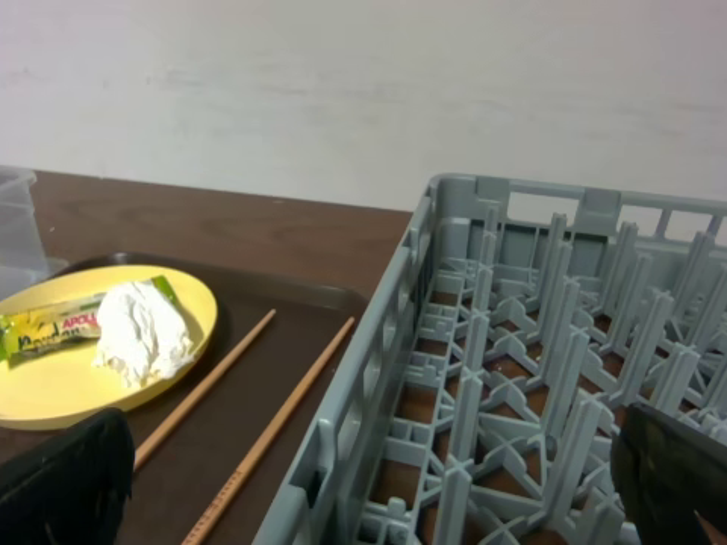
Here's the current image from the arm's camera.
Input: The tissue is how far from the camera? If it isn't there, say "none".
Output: roughly 35.3 cm
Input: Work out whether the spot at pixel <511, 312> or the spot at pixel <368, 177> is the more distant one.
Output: the spot at pixel <368, 177>
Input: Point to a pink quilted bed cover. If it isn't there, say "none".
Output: none
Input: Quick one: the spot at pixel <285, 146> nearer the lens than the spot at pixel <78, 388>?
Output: no
